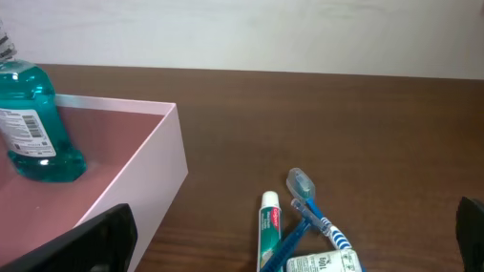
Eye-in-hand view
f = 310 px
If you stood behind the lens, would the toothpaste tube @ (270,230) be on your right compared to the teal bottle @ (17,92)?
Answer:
Yes.
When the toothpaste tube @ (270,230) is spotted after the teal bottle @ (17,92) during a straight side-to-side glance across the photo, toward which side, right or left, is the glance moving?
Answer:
Right.
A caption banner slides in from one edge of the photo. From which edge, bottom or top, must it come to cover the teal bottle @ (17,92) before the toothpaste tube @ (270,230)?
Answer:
Top.
